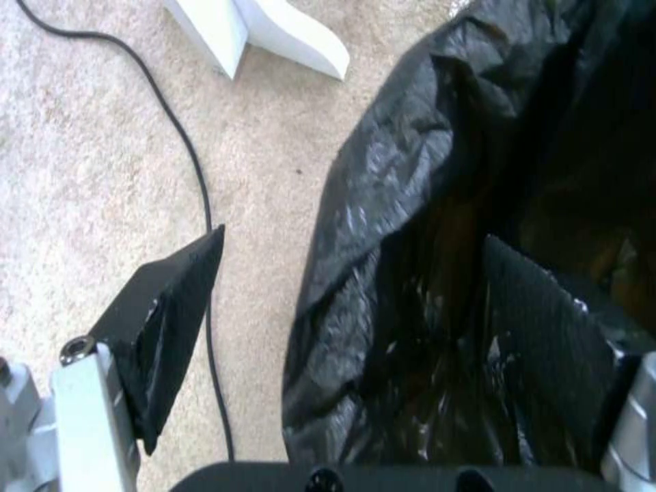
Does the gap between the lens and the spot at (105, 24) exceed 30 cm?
Yes.
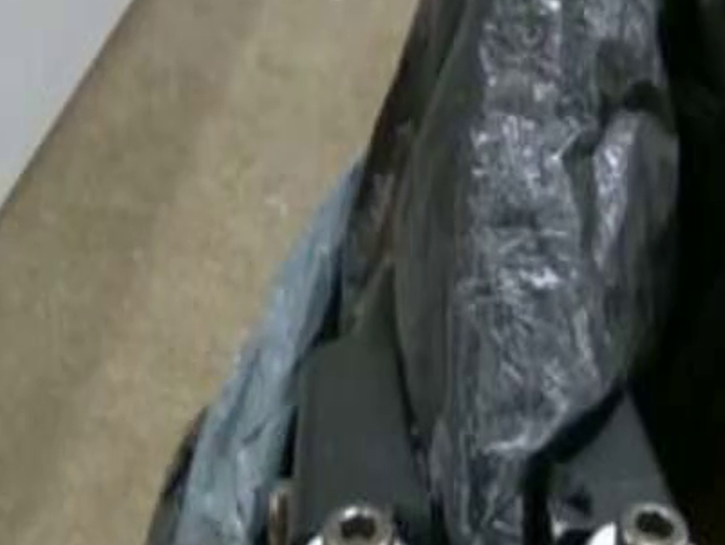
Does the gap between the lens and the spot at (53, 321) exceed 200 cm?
No.
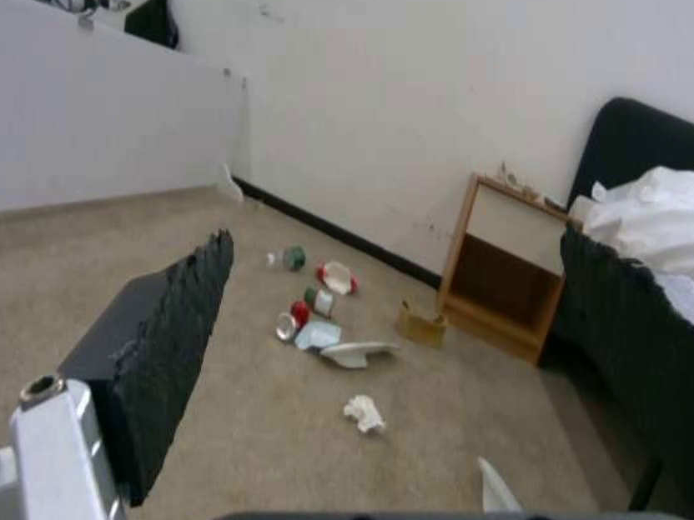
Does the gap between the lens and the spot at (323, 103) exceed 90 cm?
Yes.
